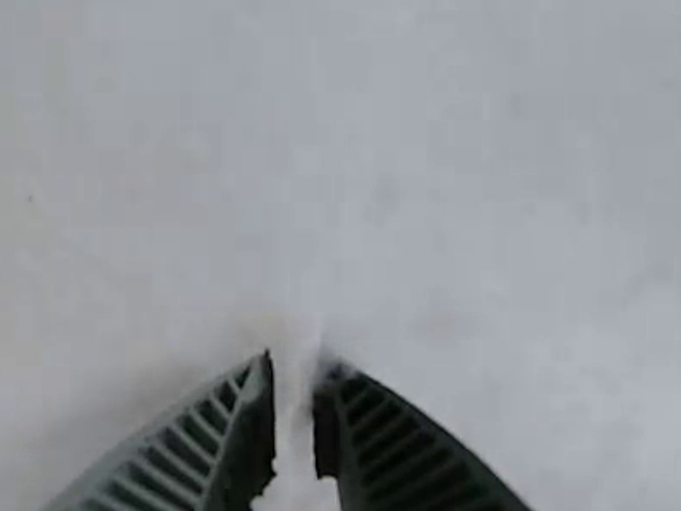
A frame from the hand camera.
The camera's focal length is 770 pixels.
1. Taking the point at (445,472) as the reference, how far behind it is the point at (277,115) in depth (cm)?
3.4 centimeters
2. Let me know the depth of the point at (153,314). [cm]
13.7 centimeters
3. Estimate the distance that separates the point at (153,314) and the point at (445,472). [cm]
6.1 centimeters
4. Less than 6 centimeters from the camera: is that where the point at (246,210) is?
Nope
5. Report the depth value at the point at (326,167). [cm]
13.7 centimeters
6. camera to the point at (213,254) distance pls
[cm]
13.7 centimeters
7. need distance the point at (246,210) to the point at (472,268)
[cm]
4.2 centimeters
